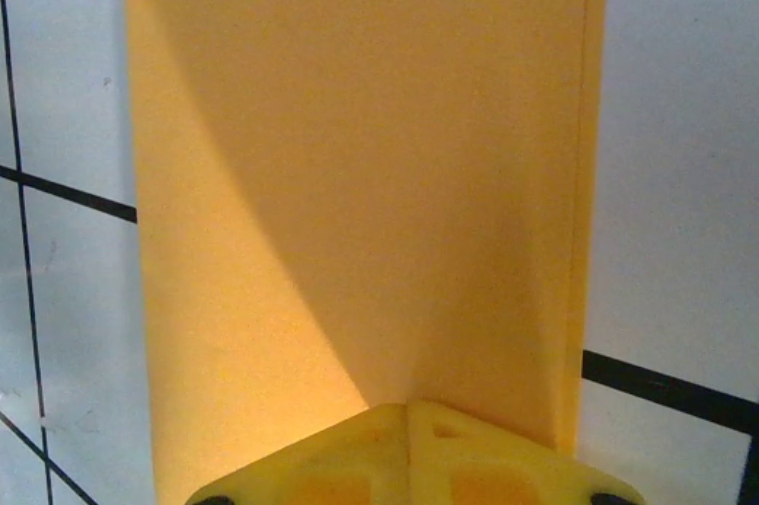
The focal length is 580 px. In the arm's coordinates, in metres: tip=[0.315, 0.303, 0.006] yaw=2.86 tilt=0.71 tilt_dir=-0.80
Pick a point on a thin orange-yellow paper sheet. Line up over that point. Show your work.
Thin orange-yellow paper sheet: at (364, 45)
Spot straight below the gripper: (410, 433)
Error right in the image ≈ -0.005 m
Error up in the image ≈ 0.061 m
Image right, in the arm's axes = (cos(yaw), sin(yaw)) = (cos(2.86), sin(2.86)) = (-0.961, 0.278)
Image up, in the arm's axes = (-sin(yaw), cos(yaw)) = (-0.278, -0.961)
Move = error right × image right + error up × image up = -0.005 × (-0.961, 0.278) + 0.061 × (-0.278, -0.961) = (-0.012, -0.060) m
Target = tip + move = (0.315, 0.303) + (-0.012, -0.060) = (0.303, 0.243) m
Distance to move = √((-0.012)² + (-0.060)²) = 0.061 m
Lined up before moving (within 0.02 m)? 0.061 ≥ 0.02, so no
